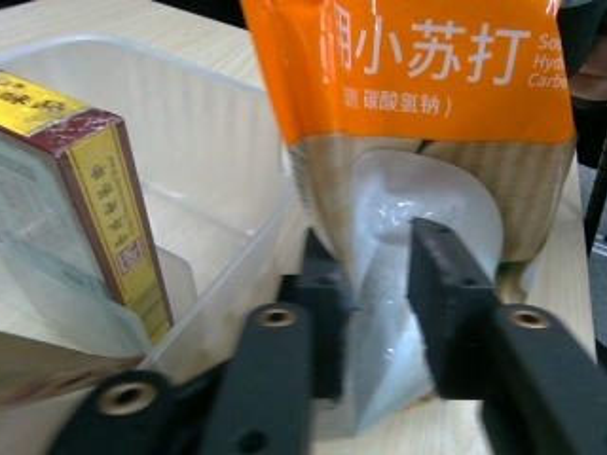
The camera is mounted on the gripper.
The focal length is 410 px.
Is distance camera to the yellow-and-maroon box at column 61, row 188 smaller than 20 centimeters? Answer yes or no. Yes
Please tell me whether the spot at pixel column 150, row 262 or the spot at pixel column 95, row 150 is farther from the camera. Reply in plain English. The spot at pixel column 150, row 262 is more distant.
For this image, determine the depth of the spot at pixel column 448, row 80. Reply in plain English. Close to 10.8 centimeters.
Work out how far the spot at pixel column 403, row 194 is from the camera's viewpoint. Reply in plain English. Estimated at 10.9 centimeters.
